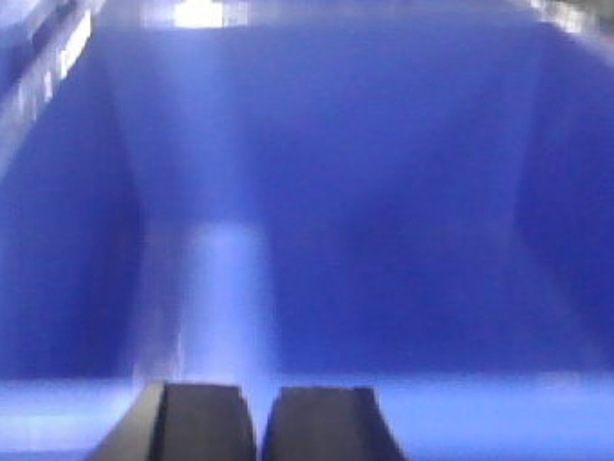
<question>Quick one: depth of point (100,338)?</question>
<answer>It's about 526 millimetres away.</answer>
<question>How far is point (416,317) from point (282,60)?</question>
<answer>Around 205 millimetres, point to point.</answer>
<question>What's the range from the camera to point (394,282)?</question>
<answer>Estimated at 613 millimetres.</answer>
<question>Find the distance between point (416,317) and the camera.</question>
<answer>Its depth is about 575 millimetres.</answer>
<question>Point (566,69) from point (195,371), distance?</question>
<answer>Roughly 308 millimetres.</answer>
<question>How much distance separates the camera from point (405,360)?</question>
<answer>About 530 millimetres from the camera.</answer>
